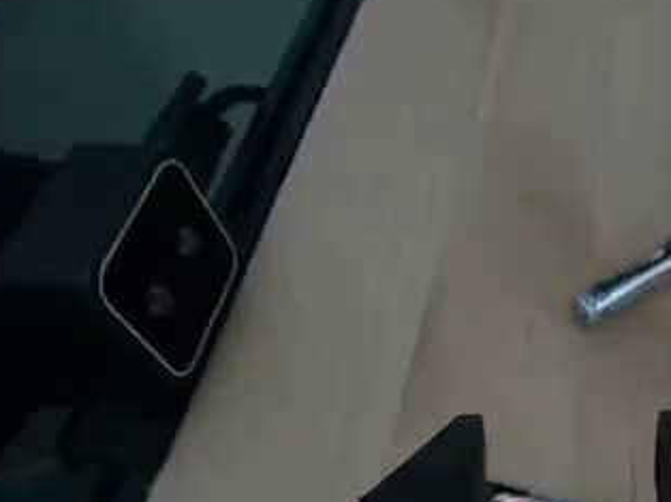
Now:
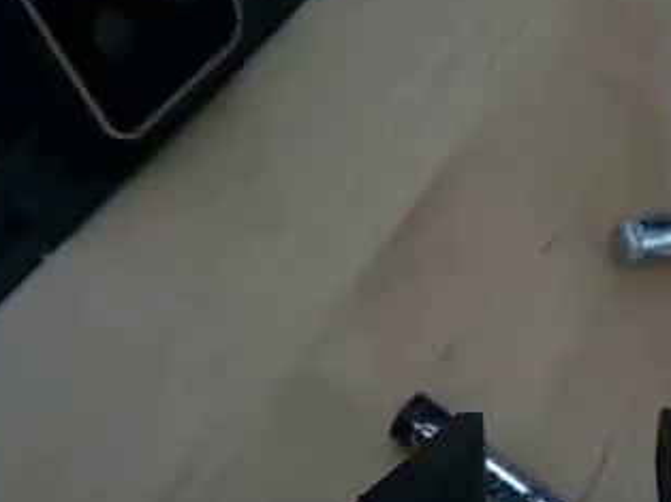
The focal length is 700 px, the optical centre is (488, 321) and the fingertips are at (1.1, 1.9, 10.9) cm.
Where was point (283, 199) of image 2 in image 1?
[317, 371]
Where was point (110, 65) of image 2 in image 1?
[163, 323]
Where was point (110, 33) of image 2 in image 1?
[158, 299]
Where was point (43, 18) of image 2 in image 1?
[119, 309]
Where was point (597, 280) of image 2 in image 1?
[572, 345]
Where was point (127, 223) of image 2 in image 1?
[204, 437]
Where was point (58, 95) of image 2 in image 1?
[131, 360]
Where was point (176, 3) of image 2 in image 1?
[192, 256]
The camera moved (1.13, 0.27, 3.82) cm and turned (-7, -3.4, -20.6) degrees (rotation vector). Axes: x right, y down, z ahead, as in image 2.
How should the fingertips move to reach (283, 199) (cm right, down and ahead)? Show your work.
In image 1: (317, 371)
Lens distortion: small
Without the rotation = (317, 371) rotated by (7, 3.4, 20.6) degrees = (368, 232)
Disparity in x = 368 - 283 = 85 px
Pixels from centre = 368 - 488 = -120 px
Depth = (focal length * move right - pixels from centre * move ahead) / disparity = (700 * 1.13 - (-120) * 3.82) / 85 = (791 - (-458.4)) / 85 = 1249.4 / 85 = 14.7 cm
Right of the camera = (x - centre x) * depth / focal length = (283 - 488) * 14.7 / 700 = -4.3 cm
Down from the camera = (y - centre y) * depth / focal length = (199 - 321) * 14.7 / 700 = -2.6 cm
Offset = (right, down, depth) - fingertips = (-4.3, -2.6, 14.7) - (1.1, 1.9, 10.9) = (-5.4, -4.5, 3.8) cm
Between the fingers? no
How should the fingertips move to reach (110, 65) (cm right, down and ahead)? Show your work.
In image 1: (163, 323)
Lens distortion: small
Without the rotation = (163, 323) rotated by (7, 3.4, 20.6) degrees = (241, 133)
Disparity in x = 241 - 110 = 131 px
Pixels from centre = 241 - 488 = -247 px
Depth = (focal length * move right - pixels from centre * move ahead) / disparity = (700 * 1.13 - (-247) * 3.82) / 131 = (791 - (-943.54)) / 131 = 1734.54 / 131 = 13.2 cm
Right of the camera = (x - centre x) * depth / focal length = (110 - 488) * 13.2 / 700 = -7.1 cm
Down from the camera = (y - centre y) * depth / focal length = (65 - 321) * 13.2 / 700 = -4.8 cm
Offset = (right, down, depth) - fingertips = (-7.1, -4.8, 13.2) - (1.1, 1.9, 10.9) = (-8.2, -6.7, 2.3) cm
Between the fingers? no
